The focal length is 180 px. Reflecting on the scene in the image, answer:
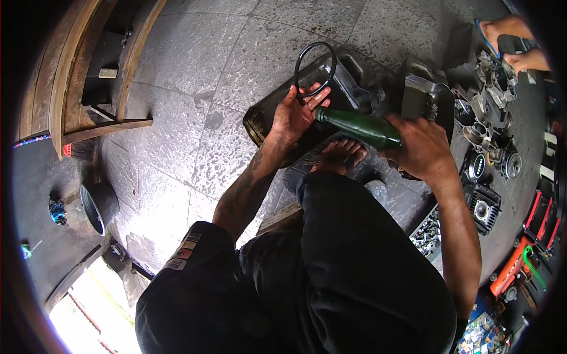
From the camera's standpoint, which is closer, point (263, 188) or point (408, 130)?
point (408, 130)

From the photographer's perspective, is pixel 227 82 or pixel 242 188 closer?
pixel 242 188

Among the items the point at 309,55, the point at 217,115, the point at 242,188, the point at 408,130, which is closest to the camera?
the point at 408,130

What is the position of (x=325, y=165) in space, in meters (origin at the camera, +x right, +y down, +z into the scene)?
(0.082, -0.026, 0.438)

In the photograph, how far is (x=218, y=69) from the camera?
438 mm

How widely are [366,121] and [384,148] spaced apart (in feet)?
0.170

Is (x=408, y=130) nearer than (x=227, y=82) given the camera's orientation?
Yes

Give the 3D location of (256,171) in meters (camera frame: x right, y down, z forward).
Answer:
(-0.069, -0.009, 0.348)

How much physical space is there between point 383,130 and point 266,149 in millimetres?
219

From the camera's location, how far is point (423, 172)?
0.191 m

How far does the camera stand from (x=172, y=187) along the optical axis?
57.0 cm

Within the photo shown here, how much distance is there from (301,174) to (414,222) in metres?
0.474

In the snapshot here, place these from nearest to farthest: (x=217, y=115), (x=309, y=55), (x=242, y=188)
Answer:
(x=242, y=188) → (x=309, y=55) → (x=217, y=115)

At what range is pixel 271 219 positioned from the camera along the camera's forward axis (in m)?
0.530

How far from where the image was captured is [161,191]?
0.579 m

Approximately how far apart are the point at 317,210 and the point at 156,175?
24.49 inches

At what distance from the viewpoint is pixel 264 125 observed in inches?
18.90

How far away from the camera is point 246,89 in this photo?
45.7 cm

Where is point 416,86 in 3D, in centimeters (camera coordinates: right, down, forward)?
(36.4, -26.4, 39.2)

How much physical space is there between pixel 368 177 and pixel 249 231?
1.414 ft

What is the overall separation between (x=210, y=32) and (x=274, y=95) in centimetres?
32.3

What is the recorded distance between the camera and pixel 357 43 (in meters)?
0.393

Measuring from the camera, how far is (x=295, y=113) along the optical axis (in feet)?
1.219
